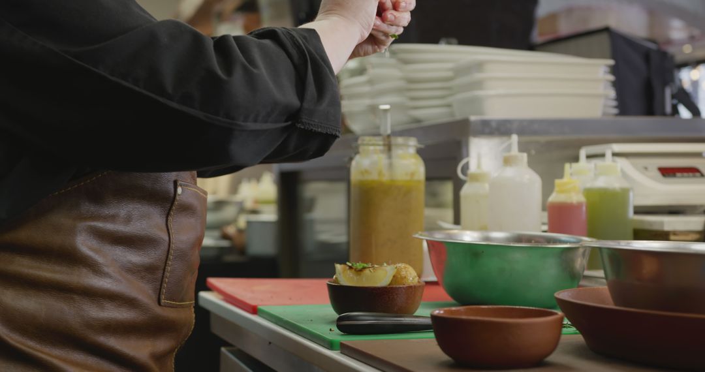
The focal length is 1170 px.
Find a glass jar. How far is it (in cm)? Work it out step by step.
Location: (386, 203)
Edges: (386, 262), (392, 138)
Size in pixels = √((392 - 386)² + (262 - 138)²) = 124 px
True size ≈ 19.0 cm
Depth = focal length × true size / size in pixels = 1170 × 19.0 / 124 = 179.3 cm
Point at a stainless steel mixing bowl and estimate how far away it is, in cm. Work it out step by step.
Location: (506, 266)
Edges: (431, 262), (583, 269)
Size in pixels = √((583 - 431)² + (269 - 262)²) = 152 px
True size ≈ 19.6 cm
Depth = focal length × true size / size in pixels = 1170 × 19.6 / 152 = 150.9 cm
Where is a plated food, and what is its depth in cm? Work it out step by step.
Location: (375, 289)
Edges: (328, 287), (423, 290)
Size in pixels = √((423 - 328)² + (290 - 287)²) = 95 px
True size ≈ 11.8 cm
Depth = focal length × true size / size in pixels = 1170 × 11.8 / 95 = 145.3 cm
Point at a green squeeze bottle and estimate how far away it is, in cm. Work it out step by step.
Location: (608, 206)
Edges: (600, 268), (611, 151)
Size in pixels = √((611 - 600)² + (268 - 151)²) = 118 px
True size ≈ 18.1 cm
Depth = focal length × true size / size in pixels = 1170 × 18.1 / 118 = 179.5 cm
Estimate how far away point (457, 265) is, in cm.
152.7
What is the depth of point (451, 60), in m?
2.089
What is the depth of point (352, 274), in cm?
145.5
